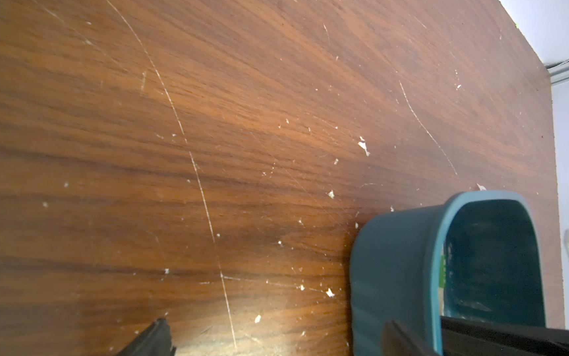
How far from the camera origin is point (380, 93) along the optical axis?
0.21m

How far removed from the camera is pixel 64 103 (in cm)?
9.5

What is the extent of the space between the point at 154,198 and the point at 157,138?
0.03m

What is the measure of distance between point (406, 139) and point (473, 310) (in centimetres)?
16.2

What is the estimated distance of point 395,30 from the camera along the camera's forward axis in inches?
9.44

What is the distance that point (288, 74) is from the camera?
0.16 m

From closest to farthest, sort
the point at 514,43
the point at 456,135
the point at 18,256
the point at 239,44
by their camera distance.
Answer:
the point at 18,256, the point at 239,44, the point at 456,135, the point at 514,43

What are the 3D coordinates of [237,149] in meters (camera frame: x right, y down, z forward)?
(-0.028, -0.015, 0.133)

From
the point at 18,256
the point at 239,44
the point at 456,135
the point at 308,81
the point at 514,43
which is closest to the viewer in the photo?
the point at 18,256

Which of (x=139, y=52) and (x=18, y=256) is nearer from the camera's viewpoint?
(x=18, y=256)

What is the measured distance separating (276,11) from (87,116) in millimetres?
132

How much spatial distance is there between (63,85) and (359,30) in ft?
0.70

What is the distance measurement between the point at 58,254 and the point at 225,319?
8.1 cm

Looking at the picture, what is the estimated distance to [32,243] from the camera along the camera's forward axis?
83 millimetres

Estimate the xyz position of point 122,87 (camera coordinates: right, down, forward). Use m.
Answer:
(-0.078, -0.040, 0.107)

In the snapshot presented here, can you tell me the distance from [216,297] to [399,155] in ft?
0.64

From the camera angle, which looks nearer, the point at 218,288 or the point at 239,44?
the point at 218,288

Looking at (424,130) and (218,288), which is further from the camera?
(424,130)

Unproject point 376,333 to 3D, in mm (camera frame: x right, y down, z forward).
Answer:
(53, 85, 126)

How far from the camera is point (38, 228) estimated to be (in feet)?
0.28

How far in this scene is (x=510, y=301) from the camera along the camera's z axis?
19.0cm

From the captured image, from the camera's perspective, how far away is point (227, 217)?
0.12m

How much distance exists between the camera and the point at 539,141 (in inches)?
18.67
